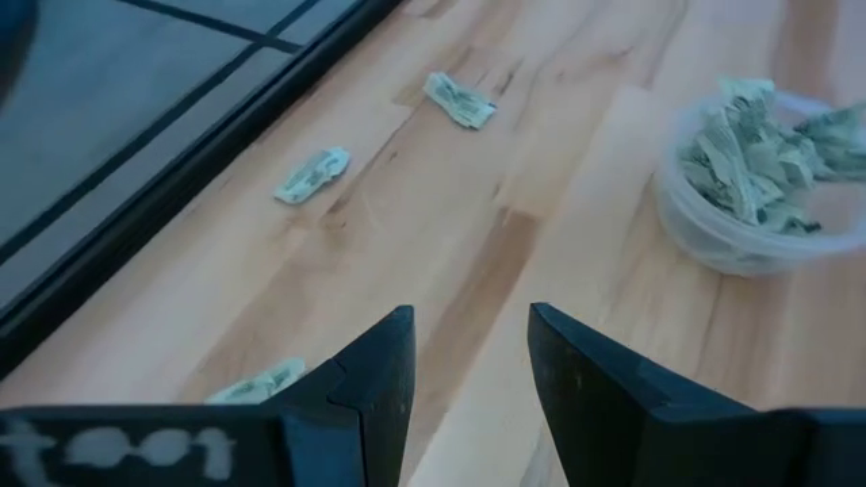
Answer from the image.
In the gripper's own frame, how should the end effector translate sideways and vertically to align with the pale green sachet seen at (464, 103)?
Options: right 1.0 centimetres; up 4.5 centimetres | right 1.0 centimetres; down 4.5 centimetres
right 1.0 centimetres; up 4.5 centimetres
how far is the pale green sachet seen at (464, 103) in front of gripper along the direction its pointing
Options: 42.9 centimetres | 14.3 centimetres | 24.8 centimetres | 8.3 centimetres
24.8 centimetres
